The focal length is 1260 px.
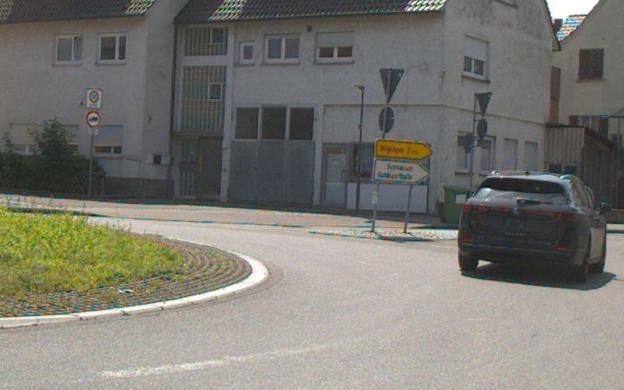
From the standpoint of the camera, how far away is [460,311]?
1267 cm

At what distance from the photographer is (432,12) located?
133 ft

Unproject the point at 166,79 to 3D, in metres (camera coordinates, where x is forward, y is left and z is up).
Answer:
(45.10, 5.23, 3.98)

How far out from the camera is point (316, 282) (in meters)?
14.3

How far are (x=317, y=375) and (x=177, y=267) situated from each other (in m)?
5.26

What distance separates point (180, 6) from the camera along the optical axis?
149 ft

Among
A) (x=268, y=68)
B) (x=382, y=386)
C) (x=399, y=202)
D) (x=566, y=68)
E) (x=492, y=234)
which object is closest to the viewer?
(x=382, y=386)

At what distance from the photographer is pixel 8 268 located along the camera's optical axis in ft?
38.6

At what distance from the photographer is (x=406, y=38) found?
135 feet

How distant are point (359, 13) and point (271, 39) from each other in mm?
4049

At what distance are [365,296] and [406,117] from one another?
2788cm

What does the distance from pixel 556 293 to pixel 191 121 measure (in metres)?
31.2

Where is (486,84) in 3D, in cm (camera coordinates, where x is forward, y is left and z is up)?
(4320, -593, 358)

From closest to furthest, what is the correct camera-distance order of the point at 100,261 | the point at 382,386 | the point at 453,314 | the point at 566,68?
the point at 382,386
the point at 453,314
the point at 100,261
the point at 566,68

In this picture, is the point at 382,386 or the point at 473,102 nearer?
the point at 382,386

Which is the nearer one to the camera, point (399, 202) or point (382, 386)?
point (382, 386)

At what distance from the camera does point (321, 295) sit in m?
13.2

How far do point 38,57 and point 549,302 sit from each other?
116 feet

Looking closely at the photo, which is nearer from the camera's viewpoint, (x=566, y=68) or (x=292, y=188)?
(x=292, y=188)

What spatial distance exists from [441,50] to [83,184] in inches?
512

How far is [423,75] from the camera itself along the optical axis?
1600 inches

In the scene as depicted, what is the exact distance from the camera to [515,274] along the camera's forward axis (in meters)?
17.9

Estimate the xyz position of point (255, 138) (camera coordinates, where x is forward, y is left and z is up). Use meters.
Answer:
(44.00, 1.98, 1.89)
